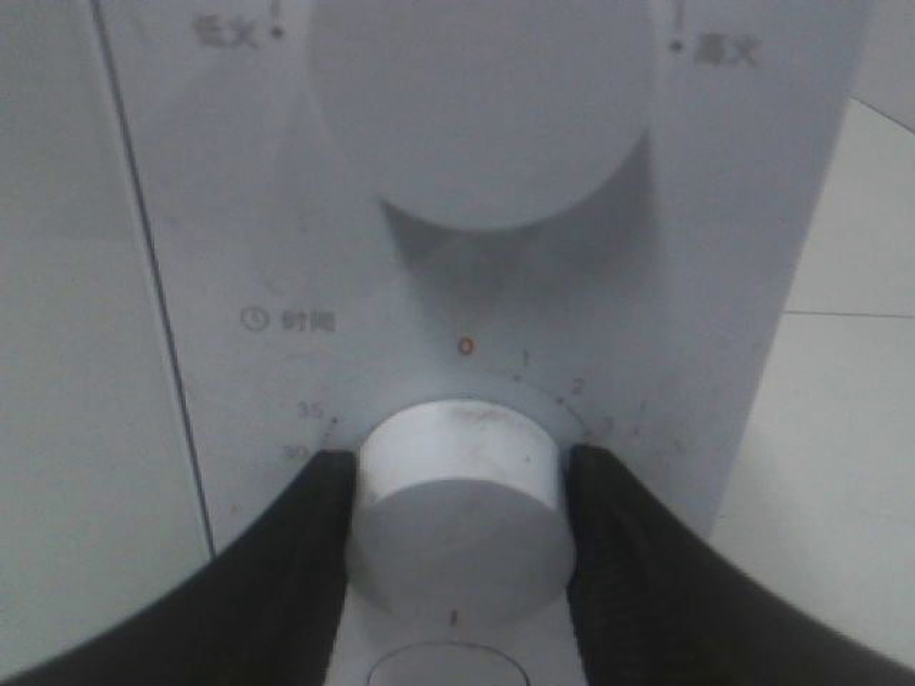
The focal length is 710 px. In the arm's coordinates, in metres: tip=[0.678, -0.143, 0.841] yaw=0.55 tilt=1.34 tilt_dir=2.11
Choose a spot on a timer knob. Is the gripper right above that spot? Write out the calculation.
Timer knob: pixel (458, 472)
Going straight down, the gripper lands at: (458, 501)
Gap right in the image ≈ -0.002 m
Gap up in the image ≈ -0.008 m (measured in the arm's xy plane; from this camera angle, the point appears above the landing spot)
Image right, in the arm's axes = (cos(yaw), sin(yaw)) = (cos(0.55), sin(0.55)) = (0.853, 0.523)
Image up, in the arm's axes = (-sin(yaw), cos(yaw)) = (-0.523, 0.853)
Move = gap right × image right + gap up × image up = -0.002 × (0.853, 0.523) + (-0.008) × (-0.523, 0.853) = (0.002, -0.008) m
New position = tip + move = (0.678, -0.143) + (0.002, -0.008) = (0.680, -0.151) m
Length of the move = √(0.002² + (-0.008)²) = 0.008 m
Lined up (within 0.02 m)? 0.008 < 0.02, so yes
